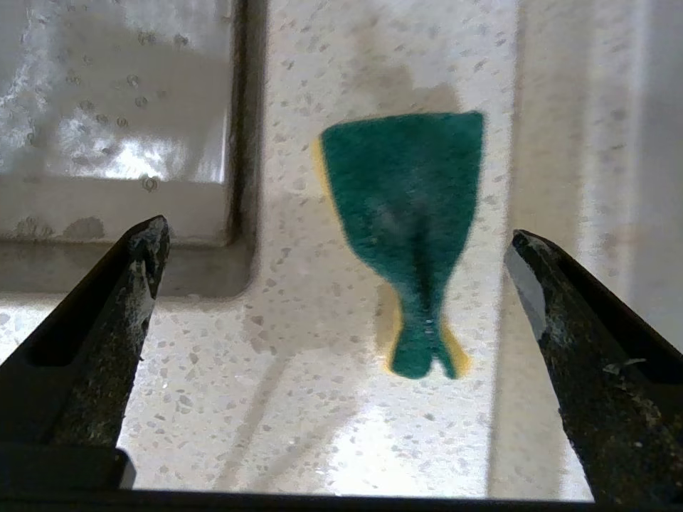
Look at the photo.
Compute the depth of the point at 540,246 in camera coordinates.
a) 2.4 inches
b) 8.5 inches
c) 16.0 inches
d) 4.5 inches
d
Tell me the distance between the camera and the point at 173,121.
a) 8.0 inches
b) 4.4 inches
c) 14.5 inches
c
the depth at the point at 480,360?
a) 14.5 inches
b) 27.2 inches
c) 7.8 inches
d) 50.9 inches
c
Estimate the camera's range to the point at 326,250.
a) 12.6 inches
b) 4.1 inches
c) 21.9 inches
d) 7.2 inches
d
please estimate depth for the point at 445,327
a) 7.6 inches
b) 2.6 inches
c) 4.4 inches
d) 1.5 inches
a
